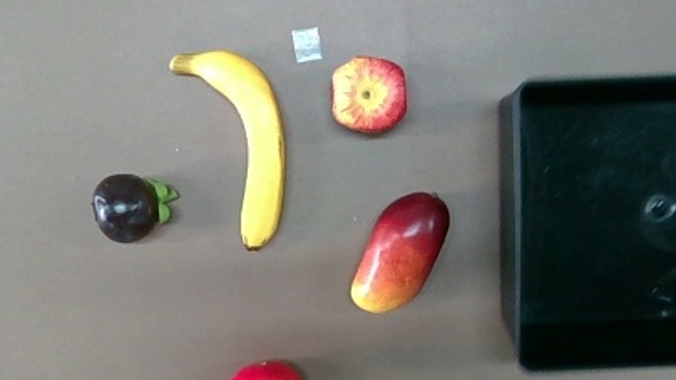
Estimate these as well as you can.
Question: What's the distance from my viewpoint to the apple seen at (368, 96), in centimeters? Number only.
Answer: 55.0

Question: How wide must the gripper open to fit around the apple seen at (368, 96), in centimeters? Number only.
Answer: 6.3

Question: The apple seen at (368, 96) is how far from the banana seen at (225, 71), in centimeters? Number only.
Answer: 13.2

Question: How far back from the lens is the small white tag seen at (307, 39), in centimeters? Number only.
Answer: 59.9

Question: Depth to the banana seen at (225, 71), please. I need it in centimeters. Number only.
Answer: 57.6

